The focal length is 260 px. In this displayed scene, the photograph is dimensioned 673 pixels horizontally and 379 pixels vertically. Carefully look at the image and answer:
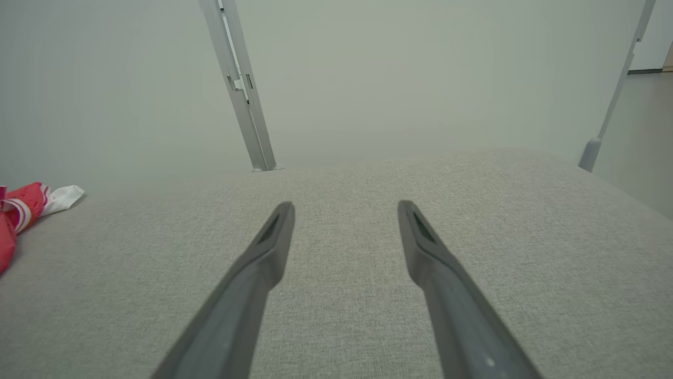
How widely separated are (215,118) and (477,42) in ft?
2.312

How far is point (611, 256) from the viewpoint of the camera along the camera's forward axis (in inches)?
9.22

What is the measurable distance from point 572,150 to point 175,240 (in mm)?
1019

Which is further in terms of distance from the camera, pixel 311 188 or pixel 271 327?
pixel 311 188

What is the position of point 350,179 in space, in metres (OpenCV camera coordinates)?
(0.023, -0.015, 0.401)

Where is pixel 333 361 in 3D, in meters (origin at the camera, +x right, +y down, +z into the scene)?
(-0.002, 0.123, 0.184)

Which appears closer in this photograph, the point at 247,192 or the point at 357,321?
the point at 357,321

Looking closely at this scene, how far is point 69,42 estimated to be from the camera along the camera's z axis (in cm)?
62.2

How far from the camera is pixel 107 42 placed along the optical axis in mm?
623

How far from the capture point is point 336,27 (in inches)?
23.75

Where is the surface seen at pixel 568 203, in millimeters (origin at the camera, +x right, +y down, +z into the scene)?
(279, 17, 304)

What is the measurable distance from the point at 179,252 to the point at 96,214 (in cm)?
22.7

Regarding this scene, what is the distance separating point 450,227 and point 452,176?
0.397 ft

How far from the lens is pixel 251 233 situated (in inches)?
12.08

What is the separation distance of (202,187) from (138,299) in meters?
0.225

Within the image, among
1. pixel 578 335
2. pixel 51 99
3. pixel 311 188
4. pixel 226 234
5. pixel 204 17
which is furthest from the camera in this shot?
pixel 51 99

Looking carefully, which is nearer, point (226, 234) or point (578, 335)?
point (578, 335)

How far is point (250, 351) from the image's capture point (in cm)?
6.6

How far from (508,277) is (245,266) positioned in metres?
0.239

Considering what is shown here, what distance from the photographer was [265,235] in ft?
0.295

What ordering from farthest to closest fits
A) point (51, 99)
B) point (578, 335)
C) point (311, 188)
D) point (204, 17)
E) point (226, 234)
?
point (51, 99) > point (204, 17) > point (311, 188) > point (226, 234) > point (578, 335)

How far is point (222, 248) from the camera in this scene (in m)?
0.289

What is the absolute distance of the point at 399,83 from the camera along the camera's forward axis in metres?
0.666
